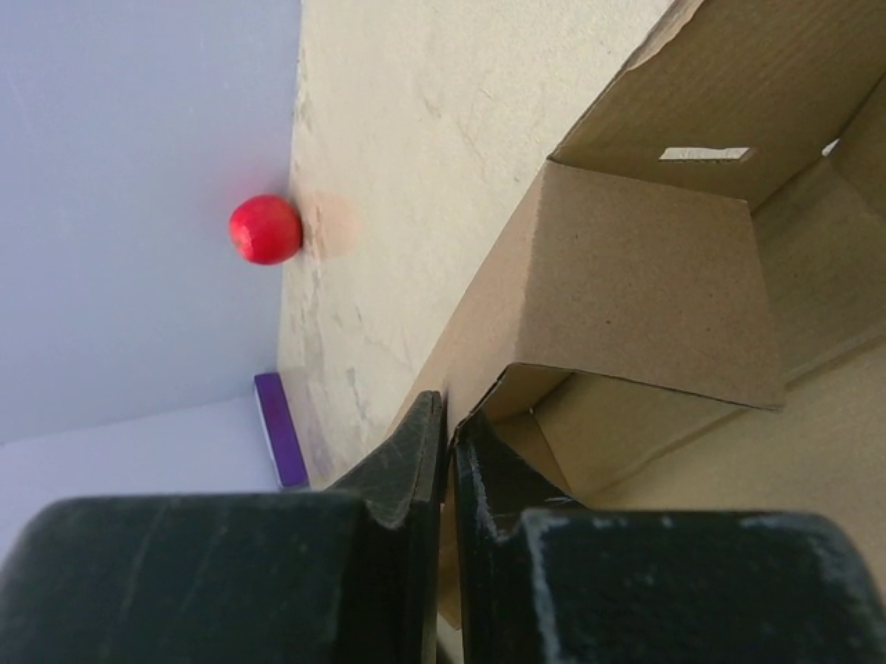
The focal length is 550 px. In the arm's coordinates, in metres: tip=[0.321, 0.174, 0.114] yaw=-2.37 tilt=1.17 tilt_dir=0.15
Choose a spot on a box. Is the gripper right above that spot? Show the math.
Box: pixel (697, 238)
Going straight down, the gripper lands at: (697, 351)
Offset right in the picture: about 0.045 m
Offset up in the picture: about 0.049 m
Picture right, in the arm's axes = (cos(yaw), sin(yaw)) = (cos(-2.37), sin(-2.37)) = (-0.717, -0.697)
Picture up, in the arm's axes = (-sin(yaw), cos(yaw)) = (0.697, -0.717)
Move = offset right * picture right + offset up * picture up = 0.045 * (-0.717, -0.697) + 0.049 * (0.697, -0.717) = (0.002, -0.066) m
Goal = tip + move = (0.321, 0.174) + (0.002, -0.066) = (0.323, 0.108) m
Distance to move = sqrt(0.002^2 + (-0.066)^2) = 0.066 m
Lined up (within 0.02 m)? 0.066 >= 0.02, so no
